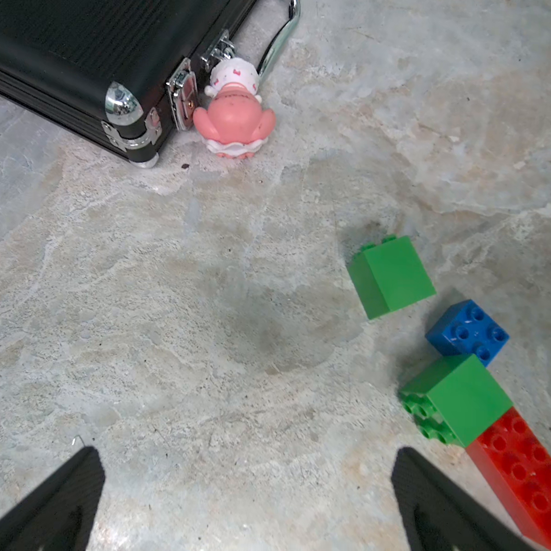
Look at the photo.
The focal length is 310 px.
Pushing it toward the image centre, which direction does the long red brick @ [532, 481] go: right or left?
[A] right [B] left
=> B
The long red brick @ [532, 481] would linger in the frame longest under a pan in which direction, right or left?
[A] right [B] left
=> A
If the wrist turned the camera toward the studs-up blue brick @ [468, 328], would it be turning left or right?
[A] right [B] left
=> A
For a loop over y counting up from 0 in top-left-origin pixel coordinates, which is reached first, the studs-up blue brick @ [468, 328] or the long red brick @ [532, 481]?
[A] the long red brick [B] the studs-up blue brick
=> B
